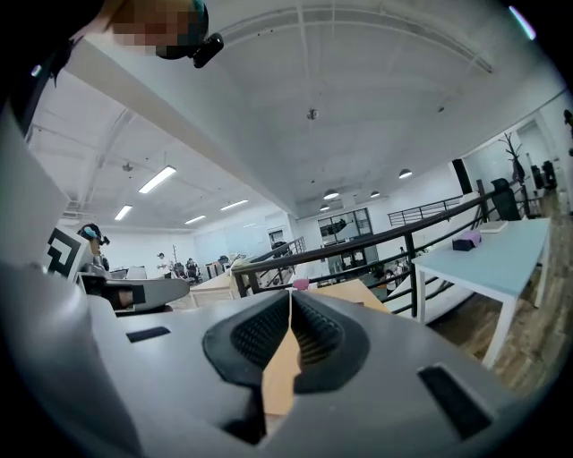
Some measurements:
Prompt: Okay, the desk @ column 345, row 292 versus the spot at pixel column 376, row 114: which one's closer to the camera?
Response: That would be the desk @ column 345, row 292.

Prompt: Looking at this photo, what's the depth of the spot at pixel column 236, row 319 (centimeters)?
Response: I'd estimate 6 cm.

Prompt: Relative to the camera, is the spot at pixel column 175, row 168 farther off than the spot at pixel column 292, row 142? Write 1 for yes and 0 for no.
Response: 0

Prompt: Could you tell me how far apart the spot at pixel column 226, row 221 and the desk @ column 345, row 292 really are (centimeters)?
Response: ~585 cm

Prompt: Check: the spot at pixel column 245, row 182 nearer than 400 cm to camera? Write 1 for yes and 0 for no.
Response: 1

Prompt: distance from camera to the spot at pixel column 307, row 238 (centimeters)?
Response: Its depth is about 651 cm.

Prompt: How much distance separates the camera from the spot at pixel column 226, row 221 (centimeters)?
Response: Close to 564 cm.

